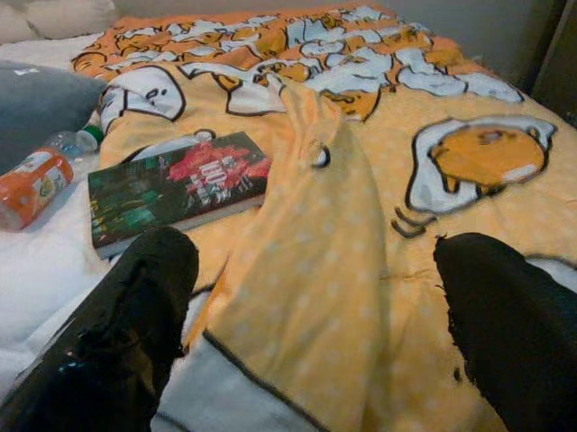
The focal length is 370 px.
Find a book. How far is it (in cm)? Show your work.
Location: (175, 184)
Edge pixels: (91, 217), (267, 159)
Span in pixels = sqrt((267 - 91)^2 + (217 - 159)^2) = 185 px
Actual span: about 19.4 cm
Distance from the camera = focal length * actual span / span in pixels = 370 * 19.4 / 185 = 38.8 cm
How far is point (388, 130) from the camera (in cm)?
49.3
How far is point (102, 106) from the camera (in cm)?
54.3
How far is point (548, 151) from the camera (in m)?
0.431
